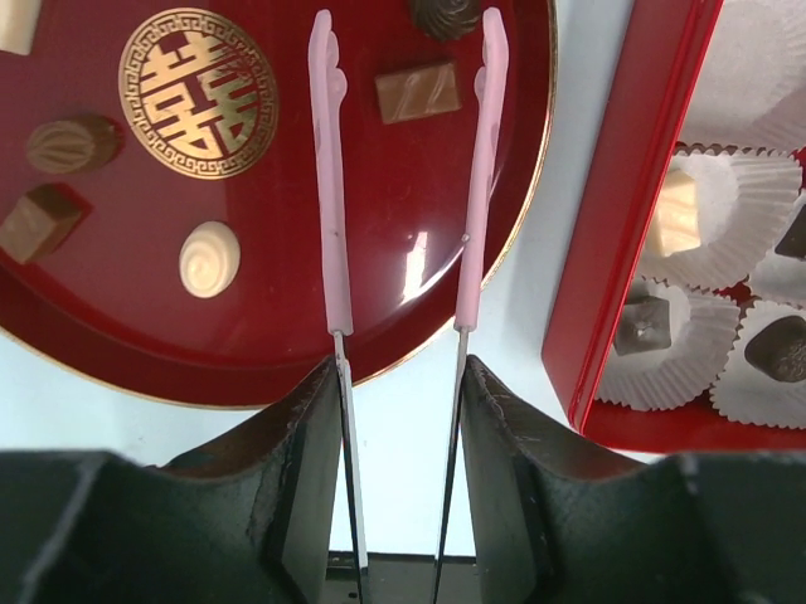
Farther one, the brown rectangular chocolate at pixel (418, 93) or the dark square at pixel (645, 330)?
the dark square
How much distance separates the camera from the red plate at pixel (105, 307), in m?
~0.263 m
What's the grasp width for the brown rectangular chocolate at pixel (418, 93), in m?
~0.019 m
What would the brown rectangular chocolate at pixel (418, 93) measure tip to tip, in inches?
~1.3 in
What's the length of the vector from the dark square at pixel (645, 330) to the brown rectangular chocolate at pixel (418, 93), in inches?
~6.2 in
